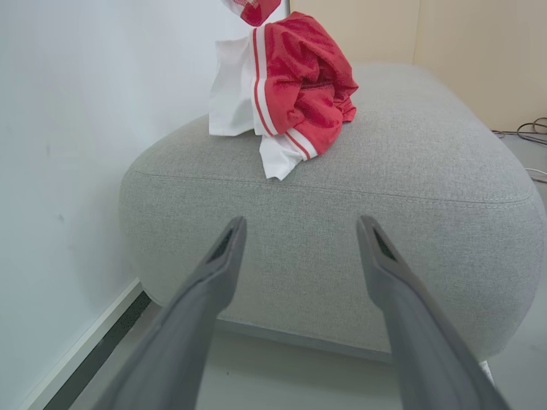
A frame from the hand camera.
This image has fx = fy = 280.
Depth-wise, of the seat at (388, 169) and the white wall at (19, 143), the nearer is the seat.
Behind the clothing at (298, 86), at a greater camera distance, sits the spot at (172, 29), by 10.0 inches.
The distance separating the clothing at (298, 86) and the white wall at (19, 143) is roughly 13.6 inches.
The range from the camera to the spot at (241, 45) is 12.9 inches.
From the spot at (241, 45) to the seat at (388, 169) it is 8.8 inches.
The image puts the spot at (77, 139) at a depth of 16.7 inches.
